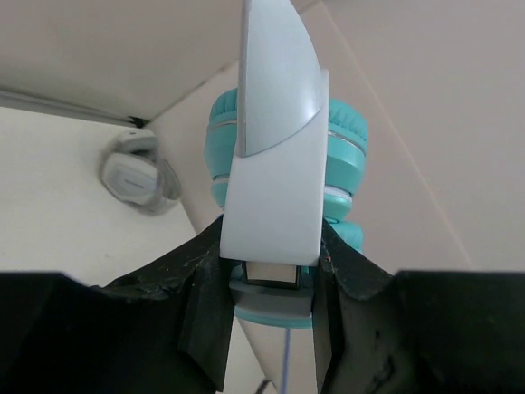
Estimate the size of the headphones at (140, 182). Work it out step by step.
True size ≈ 17.2 cm
Opposite edges: (118, 138), (156, 212)
Size in the image = sqrt((156 - 118)^2 + (212 - 138)^2) = 83 px
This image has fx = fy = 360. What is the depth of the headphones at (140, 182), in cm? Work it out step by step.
Distance from the camera = focal length * true size / size in the image = 360 * 17.2 / 83 = 74.6 cm
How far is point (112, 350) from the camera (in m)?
0.044
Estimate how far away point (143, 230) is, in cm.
74.5
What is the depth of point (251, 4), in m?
0.097
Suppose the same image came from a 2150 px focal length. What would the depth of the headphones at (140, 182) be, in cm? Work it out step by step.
Distance from the camera = focal length * true size / size in the image = 2150 * 17.2 / 83 = 445.5 cm
